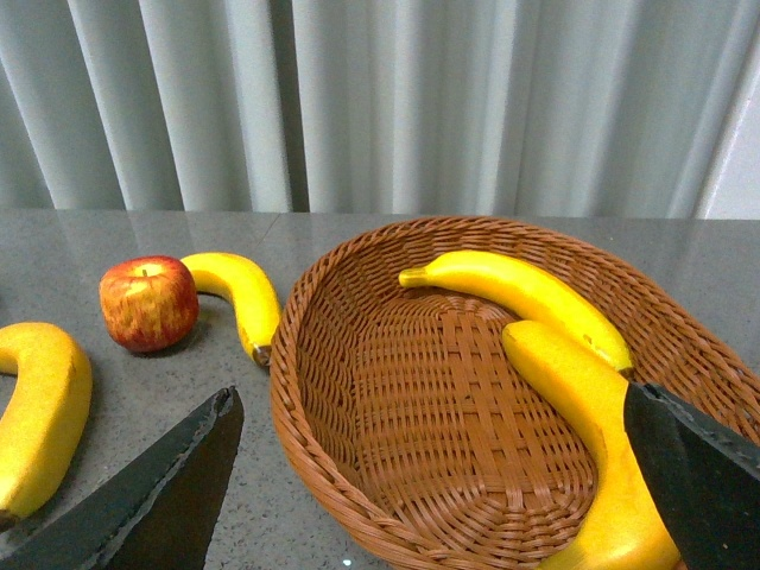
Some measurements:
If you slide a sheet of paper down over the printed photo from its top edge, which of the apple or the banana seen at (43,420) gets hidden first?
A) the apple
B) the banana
A)

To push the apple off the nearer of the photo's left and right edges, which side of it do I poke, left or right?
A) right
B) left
A)

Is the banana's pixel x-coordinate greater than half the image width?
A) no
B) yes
A)

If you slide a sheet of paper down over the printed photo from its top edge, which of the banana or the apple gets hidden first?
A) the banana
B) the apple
B)

